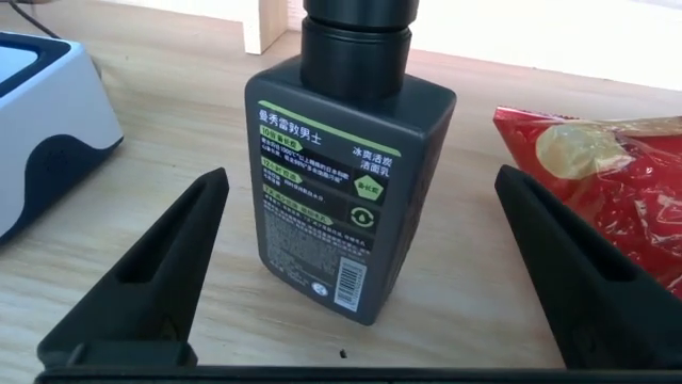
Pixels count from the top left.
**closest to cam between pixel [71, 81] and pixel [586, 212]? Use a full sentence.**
Between pixel [71, 81] and pixel [586, 212], the one that comes first in depth is pixel [586, 212].

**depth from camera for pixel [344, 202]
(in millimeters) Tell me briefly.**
The depth of pixel [344, 202] is 114 mm.

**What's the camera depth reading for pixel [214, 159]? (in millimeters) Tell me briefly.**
The depth of pixel [214, 159] is 234 mm.

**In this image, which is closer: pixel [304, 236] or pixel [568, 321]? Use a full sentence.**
Of pixel [304, 236] and pixel [568, 321], the one in front from the camera's view is pixel [568, 321].

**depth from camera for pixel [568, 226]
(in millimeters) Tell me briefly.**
The scene depth at pixel [568, 226] is 92 mm.

